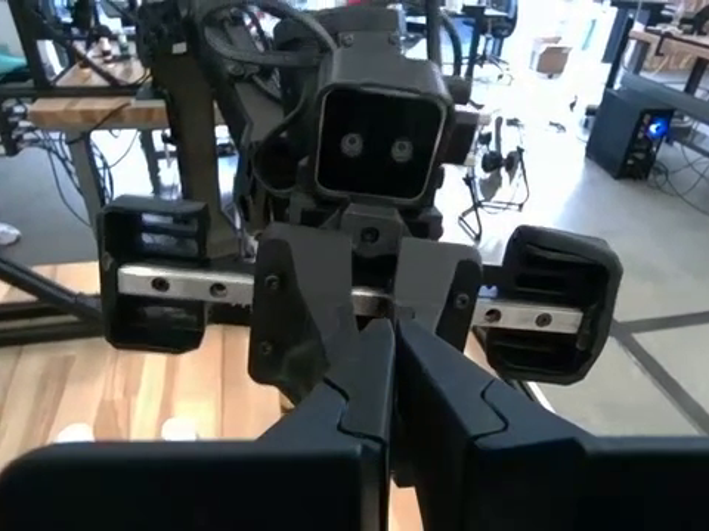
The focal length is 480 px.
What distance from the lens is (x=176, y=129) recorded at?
1.647 feet

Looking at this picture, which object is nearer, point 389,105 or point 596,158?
point 389,105

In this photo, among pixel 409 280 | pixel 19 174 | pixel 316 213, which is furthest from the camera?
pixel 19 174

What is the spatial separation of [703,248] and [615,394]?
1411 mm

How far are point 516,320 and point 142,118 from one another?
5.113 feet

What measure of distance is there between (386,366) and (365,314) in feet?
0.304

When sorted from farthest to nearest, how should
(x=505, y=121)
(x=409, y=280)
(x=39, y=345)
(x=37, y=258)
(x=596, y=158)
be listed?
(x=596, y=158), (x=505, y=121), (x=37, y=258), (x=39, y=345), (x=409, y=280)

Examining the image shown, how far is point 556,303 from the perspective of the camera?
0.600 ft

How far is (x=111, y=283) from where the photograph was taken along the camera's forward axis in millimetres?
166

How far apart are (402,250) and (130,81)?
170.6 cm

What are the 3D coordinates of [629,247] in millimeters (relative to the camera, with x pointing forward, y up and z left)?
(2571, 100, -1492)

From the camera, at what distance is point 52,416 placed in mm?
551

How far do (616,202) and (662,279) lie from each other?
0.830m

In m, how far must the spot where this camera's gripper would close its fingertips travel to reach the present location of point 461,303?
0.055

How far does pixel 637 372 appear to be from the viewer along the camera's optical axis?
1.811 metres

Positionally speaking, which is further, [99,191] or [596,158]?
[596,158]

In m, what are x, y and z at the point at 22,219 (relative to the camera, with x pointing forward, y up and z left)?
(2.512, 0.245, 1.744)

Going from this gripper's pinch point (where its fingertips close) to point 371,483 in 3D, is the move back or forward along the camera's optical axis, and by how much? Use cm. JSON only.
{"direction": "back", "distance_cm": 7.0}

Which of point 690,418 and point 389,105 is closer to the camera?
point 389,105

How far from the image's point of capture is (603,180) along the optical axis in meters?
3.270

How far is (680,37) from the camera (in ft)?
9.874

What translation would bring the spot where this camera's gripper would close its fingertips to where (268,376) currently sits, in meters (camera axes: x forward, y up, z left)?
(0.054, -0.020, 0.040)

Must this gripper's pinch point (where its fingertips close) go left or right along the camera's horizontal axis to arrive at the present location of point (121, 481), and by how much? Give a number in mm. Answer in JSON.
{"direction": "left", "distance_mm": 28}

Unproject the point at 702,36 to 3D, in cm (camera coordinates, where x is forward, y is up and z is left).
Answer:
(296.5, 144.7, -219.5)

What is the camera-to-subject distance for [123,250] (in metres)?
0.169

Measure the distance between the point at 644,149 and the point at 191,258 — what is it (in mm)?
3689

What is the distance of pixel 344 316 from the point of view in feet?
0.460
